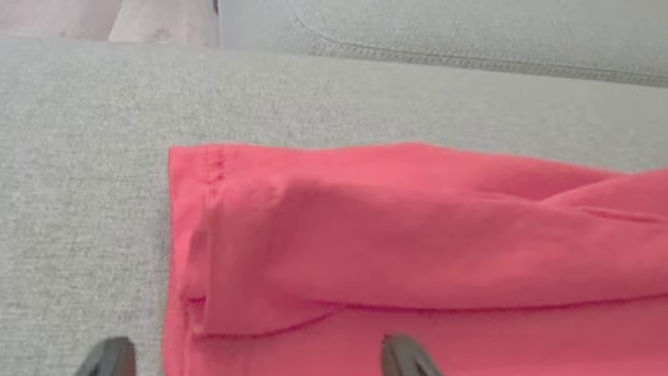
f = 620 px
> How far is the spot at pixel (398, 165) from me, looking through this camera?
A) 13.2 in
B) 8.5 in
B) 8.5 in
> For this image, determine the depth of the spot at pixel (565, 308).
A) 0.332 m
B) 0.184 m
B) 0.184 m
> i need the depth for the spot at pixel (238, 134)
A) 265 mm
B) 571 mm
A) 265 mm
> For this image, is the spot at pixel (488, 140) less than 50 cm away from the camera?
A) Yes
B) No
A) Yes
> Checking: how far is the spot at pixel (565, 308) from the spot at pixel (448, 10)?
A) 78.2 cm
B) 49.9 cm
B) 49.9 cm
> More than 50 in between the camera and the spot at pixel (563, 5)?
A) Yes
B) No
B) No
